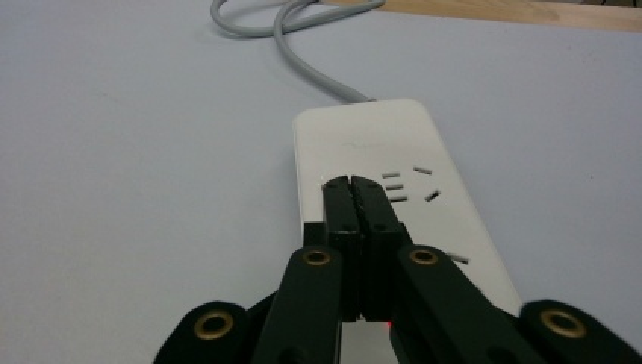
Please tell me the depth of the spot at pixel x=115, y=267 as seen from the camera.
155 mm
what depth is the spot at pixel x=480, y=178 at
176 mm
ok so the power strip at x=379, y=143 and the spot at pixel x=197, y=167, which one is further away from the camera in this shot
the spot at pixel x=197, y=167
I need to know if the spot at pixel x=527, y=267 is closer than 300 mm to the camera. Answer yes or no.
yes
